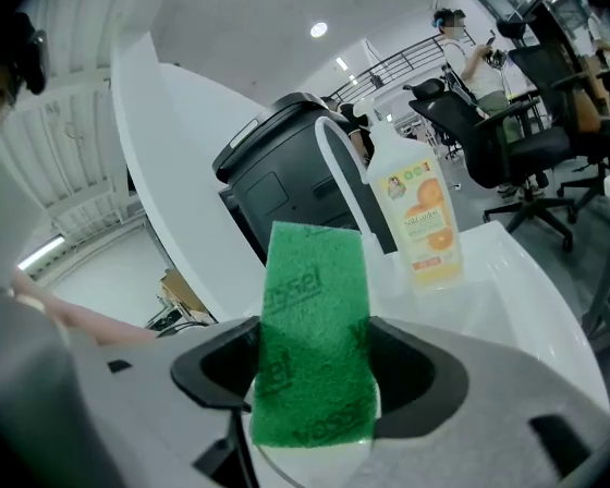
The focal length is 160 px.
Given 50 inches, is the surface at (302,173) nearer the camera than that? (yes/no)
Yes.
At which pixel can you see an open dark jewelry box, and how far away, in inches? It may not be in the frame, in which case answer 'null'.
null
nearer the camera? the white faucet or the surface at (266,345)
Tell me briefly. It may not be in the frame, in which case answer 'null'.
The surface at (266,345), by the look of it.
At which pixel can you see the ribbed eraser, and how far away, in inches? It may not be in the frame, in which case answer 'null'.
null
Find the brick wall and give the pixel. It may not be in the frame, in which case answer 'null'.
null
Straight-line distance, the surface at (303,188) to the surface at (447,224)? Answer in a sentence.
I get 17.5 inches.
